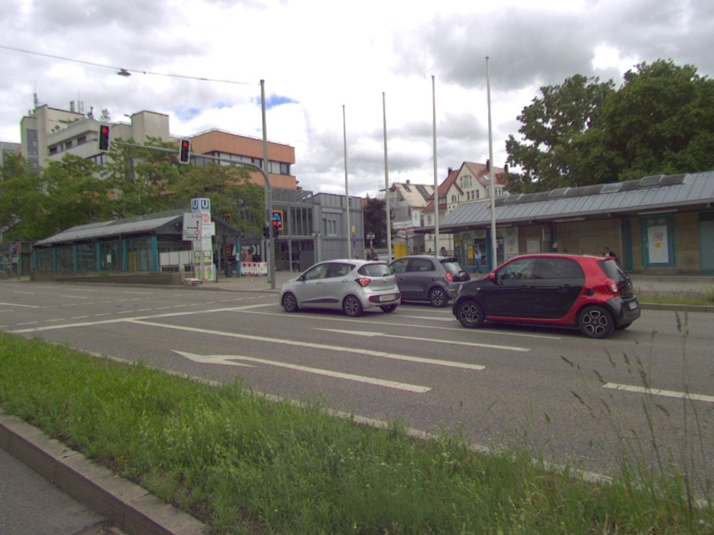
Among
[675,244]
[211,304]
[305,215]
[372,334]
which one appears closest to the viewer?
[372,334]

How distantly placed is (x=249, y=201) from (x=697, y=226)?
33.4 metres

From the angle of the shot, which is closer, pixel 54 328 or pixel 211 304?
pixel 54 328

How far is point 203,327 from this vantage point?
39.8ft

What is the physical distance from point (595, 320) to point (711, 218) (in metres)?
18.6

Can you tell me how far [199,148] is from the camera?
61187mm

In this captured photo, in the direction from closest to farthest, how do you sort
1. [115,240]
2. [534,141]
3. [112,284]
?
1. [112,284]
2. [115,240]
3. [534,141]

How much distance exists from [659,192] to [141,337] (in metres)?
25.6

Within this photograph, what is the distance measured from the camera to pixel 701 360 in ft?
24.2

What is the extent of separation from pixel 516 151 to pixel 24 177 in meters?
58.5

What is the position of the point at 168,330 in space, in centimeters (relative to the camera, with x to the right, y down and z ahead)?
(-411, 134, 1159)

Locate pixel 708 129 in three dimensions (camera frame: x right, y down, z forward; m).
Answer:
(29.23, -11.15, 43.77)

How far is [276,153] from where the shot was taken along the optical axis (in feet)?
221

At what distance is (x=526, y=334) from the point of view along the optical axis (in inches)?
403

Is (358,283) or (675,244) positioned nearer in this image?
(358,283)

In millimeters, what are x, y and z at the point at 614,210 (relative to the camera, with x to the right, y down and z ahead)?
(11906, -2579, 24504)

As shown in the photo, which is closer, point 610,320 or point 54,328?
point 610,320

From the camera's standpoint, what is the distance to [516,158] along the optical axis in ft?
215

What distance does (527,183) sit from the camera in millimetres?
65725

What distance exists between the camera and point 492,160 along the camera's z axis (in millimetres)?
18300

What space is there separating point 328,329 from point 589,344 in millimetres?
5154

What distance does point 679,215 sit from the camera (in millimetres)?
24549

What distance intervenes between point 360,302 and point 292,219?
1900 inches
